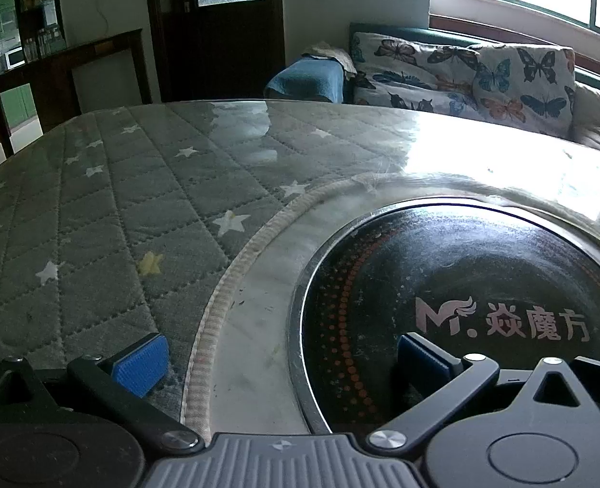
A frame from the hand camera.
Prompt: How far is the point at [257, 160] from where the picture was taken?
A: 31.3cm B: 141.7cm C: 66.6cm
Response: A: 31.3cm

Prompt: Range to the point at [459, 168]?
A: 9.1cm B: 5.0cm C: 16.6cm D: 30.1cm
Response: D: 30.1cm

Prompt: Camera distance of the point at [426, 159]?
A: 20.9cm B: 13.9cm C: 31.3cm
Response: C: 31.3cm

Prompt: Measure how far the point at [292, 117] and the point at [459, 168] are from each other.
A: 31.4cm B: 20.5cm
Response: B: 20.5cm

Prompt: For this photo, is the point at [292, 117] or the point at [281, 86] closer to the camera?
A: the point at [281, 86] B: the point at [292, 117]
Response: B: the point at [292, 117]

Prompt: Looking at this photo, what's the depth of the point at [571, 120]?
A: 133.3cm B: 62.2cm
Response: A: 133.3cm

